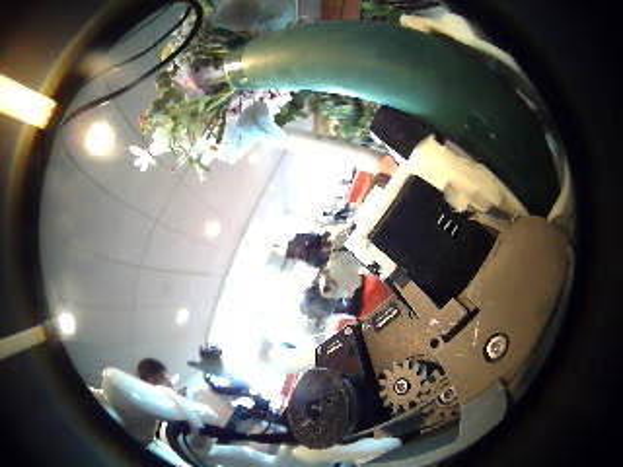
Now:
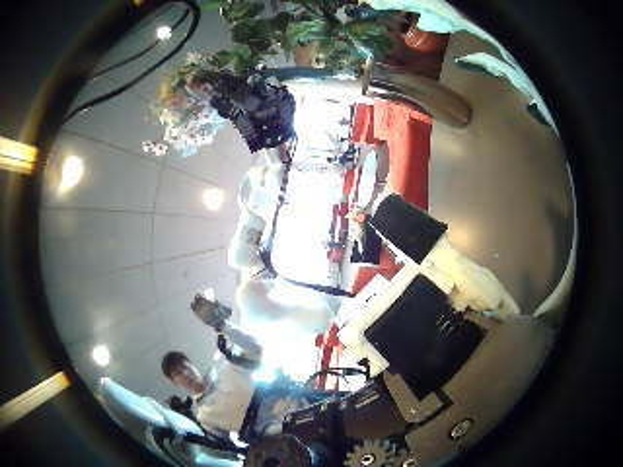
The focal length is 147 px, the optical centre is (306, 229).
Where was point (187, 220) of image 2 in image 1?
[185, 240]
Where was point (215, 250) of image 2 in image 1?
[201, 275]
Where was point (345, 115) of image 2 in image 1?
[345, 177]
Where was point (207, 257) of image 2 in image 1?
[192, 280]
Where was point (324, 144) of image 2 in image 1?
[322, 199]
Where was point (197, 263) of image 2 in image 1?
[181, 283]
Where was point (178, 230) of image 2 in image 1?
[174, 246]
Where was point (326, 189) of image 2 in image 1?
hidden
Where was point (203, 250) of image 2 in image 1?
[190, 272]
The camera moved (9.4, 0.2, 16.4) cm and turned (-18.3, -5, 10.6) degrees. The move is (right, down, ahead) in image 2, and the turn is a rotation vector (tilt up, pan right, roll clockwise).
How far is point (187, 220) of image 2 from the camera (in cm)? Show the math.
Same point in image 1: (185, 240)
Lens distortion: too large to triangulate
Depth ~ 167.5 cm
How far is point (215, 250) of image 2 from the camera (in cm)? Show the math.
Same point in image 1: (201, 275)
Lens distortion: too large to triangulate
Depth ~ 235.2 cm
